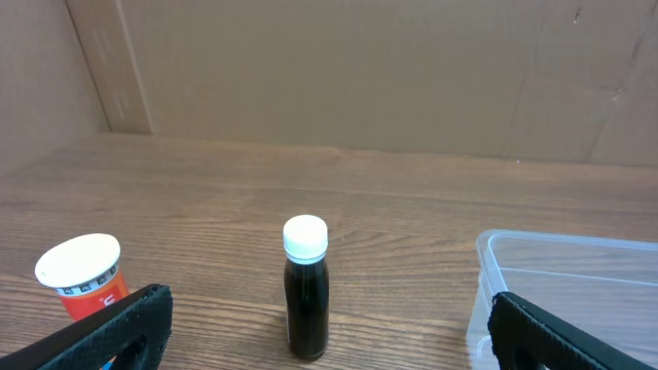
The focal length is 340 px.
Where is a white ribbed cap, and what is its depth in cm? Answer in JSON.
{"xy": [304, 227], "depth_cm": 22.2}
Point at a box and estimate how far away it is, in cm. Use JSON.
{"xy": [586, 276], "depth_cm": 24.7}
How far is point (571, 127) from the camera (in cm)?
55.9
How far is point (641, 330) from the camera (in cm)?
26.8
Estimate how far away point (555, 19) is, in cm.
48.6
